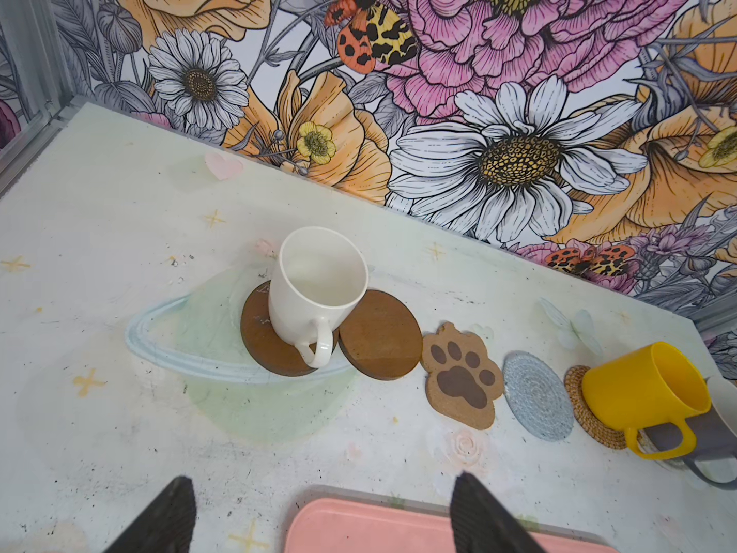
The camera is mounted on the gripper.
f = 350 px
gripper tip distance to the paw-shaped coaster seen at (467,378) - 38.2 cm.
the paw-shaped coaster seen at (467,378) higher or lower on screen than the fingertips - Higher.
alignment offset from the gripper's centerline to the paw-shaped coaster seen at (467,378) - Right by 17.9 cm / down by 18.7 cm.
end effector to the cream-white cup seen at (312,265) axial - 26.4 cm.
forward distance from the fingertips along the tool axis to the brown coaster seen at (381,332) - 29.3 cm.
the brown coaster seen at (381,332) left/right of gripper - Right.
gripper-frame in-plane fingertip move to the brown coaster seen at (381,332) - Right by 7.0 cm / down by 13.2 cm.
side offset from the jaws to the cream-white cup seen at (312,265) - Left by 0.9 cm.
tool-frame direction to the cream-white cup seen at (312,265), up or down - Down.
